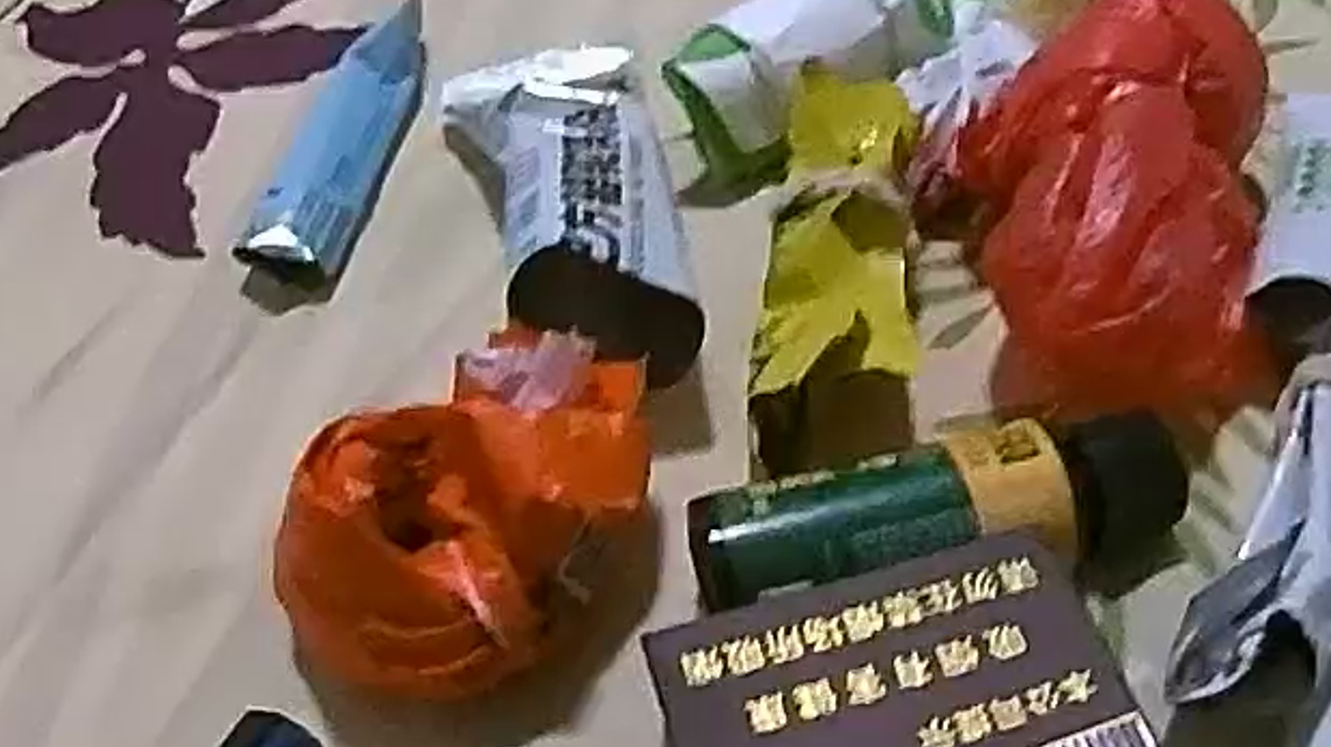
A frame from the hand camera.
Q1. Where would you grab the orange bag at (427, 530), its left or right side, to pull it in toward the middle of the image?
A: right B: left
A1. A

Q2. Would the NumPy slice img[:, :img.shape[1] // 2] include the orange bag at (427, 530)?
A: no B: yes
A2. B

